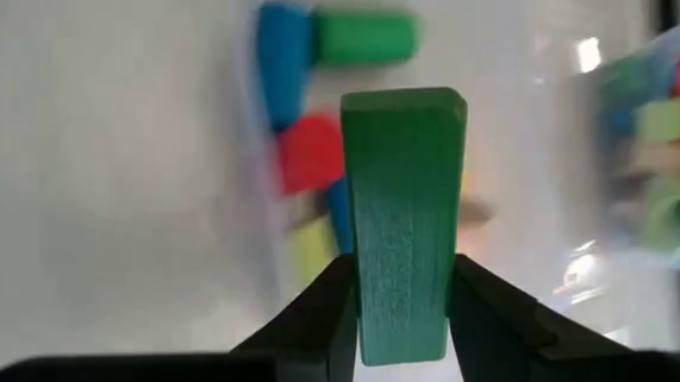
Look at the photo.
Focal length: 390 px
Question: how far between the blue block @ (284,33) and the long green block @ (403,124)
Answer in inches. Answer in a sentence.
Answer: It comes to 5.5 inches.

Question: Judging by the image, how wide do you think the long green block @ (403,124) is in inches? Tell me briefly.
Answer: roughly 0.9 inches

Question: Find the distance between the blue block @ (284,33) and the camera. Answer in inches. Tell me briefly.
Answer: Roughly 7.4 inches.

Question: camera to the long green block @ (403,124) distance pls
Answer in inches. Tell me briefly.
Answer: 3.0 inches.

